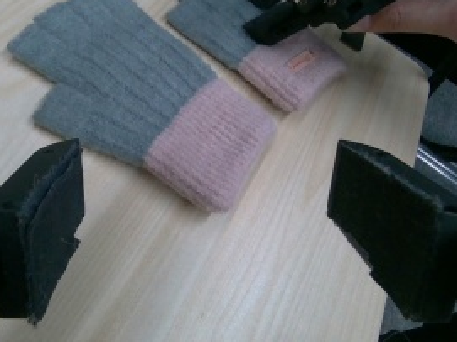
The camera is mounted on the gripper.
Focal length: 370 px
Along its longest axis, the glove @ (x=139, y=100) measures 16 centimeters.
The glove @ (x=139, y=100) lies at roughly 21 centimeters from the camera.
